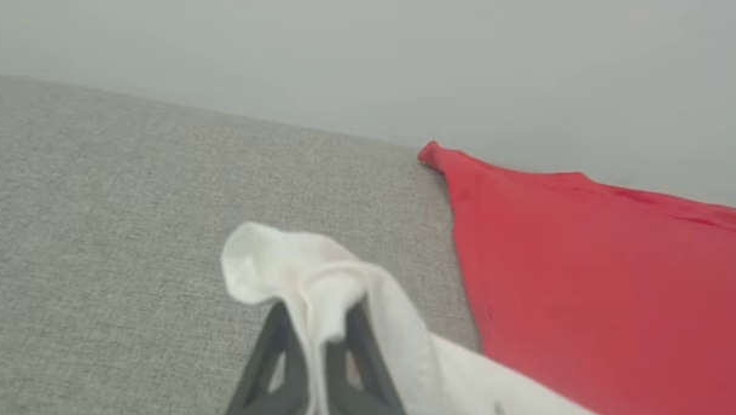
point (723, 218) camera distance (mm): 389
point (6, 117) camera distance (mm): 325
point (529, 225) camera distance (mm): 311
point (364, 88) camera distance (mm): 551
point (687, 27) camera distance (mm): 520
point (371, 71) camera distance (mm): 543
